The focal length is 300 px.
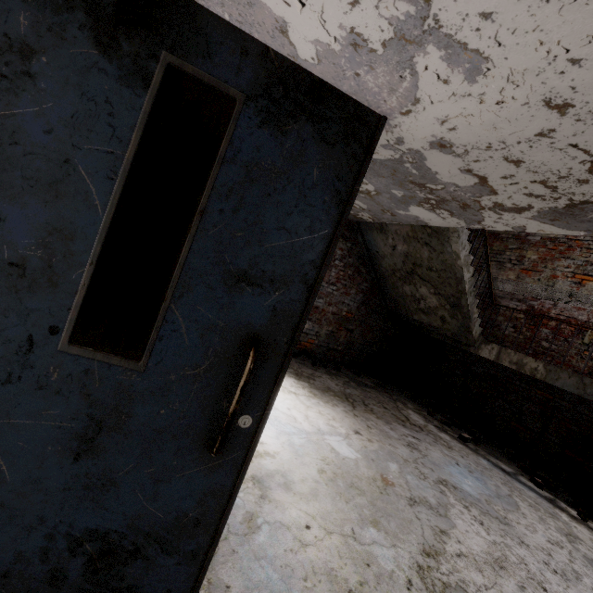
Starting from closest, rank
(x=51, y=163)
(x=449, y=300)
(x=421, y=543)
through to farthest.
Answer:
1. (x=51, y=163)
2. (x=421, y=543)
3. (x=449, y=300)

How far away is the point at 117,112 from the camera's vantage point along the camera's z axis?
0.85m

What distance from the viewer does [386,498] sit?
2.67m

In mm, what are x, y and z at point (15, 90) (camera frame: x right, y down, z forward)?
(-748, -548, 789)

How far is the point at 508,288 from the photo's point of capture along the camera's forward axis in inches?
291

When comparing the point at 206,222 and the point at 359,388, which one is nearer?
the point at 206,222

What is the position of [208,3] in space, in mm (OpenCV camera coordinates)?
(-649, -2175, 2199)

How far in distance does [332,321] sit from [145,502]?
613cm

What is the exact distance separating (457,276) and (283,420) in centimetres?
390

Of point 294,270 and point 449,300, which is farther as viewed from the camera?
point 449,300

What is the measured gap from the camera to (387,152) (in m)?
3.25

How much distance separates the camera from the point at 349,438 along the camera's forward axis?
3.56m

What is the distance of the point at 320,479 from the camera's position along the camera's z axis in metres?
2.58

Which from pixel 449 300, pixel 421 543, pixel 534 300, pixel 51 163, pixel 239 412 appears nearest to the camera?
pixel 51 163

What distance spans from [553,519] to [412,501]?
7.43ft

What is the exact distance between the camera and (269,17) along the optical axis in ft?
6.93

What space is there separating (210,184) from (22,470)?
1.07 metres

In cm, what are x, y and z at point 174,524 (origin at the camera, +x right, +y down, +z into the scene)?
(-44, 82, 107)

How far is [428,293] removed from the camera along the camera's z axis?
20.3 feet

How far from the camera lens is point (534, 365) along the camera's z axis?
5.31 meters

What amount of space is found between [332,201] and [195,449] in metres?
1.00

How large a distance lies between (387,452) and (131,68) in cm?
406

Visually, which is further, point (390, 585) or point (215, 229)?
point (390, 585)
